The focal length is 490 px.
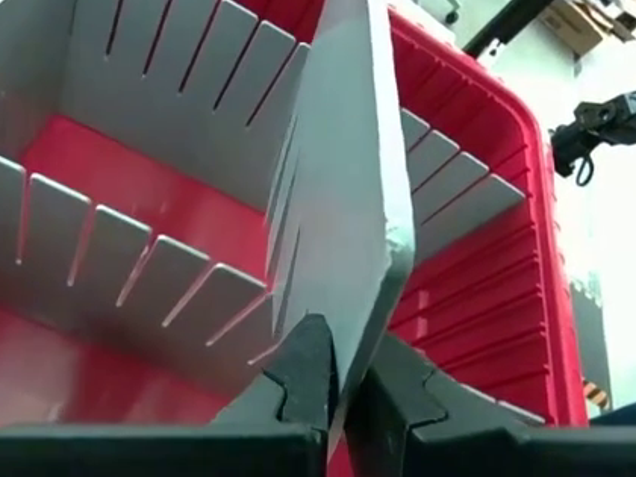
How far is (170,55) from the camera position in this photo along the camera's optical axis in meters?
0.359

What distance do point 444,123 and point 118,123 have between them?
0.287m

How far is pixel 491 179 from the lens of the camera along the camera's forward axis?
0.384 meters

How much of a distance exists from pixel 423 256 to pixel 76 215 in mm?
318

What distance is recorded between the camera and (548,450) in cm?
3.5

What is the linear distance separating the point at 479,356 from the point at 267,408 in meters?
0.320

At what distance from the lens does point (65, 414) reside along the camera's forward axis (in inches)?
12.84

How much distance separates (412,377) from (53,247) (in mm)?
236

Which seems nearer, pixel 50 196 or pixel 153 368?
pixel 50 196

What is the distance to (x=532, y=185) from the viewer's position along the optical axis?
38.9 cm

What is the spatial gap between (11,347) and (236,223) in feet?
0.687

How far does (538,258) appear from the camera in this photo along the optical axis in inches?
13.84

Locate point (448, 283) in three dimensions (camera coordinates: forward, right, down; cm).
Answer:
(41.9, 10.9, 3.8)

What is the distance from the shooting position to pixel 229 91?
37.3 cm

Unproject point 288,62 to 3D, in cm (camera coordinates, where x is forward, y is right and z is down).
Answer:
(34.5, -2.1, -12.3)

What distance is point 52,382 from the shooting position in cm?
32.9

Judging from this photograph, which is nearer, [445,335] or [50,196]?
[50,196]

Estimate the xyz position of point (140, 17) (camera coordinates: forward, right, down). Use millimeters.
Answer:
(339, -126, -156)

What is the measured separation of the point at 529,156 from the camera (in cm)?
40.7

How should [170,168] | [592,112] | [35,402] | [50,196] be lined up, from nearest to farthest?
[50,196], [35,402], [170,168], [592,112]

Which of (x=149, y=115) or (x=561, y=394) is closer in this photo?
(x=561, y=394)

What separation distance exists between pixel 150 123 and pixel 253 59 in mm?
120

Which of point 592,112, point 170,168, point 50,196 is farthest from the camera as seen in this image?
point 592,112
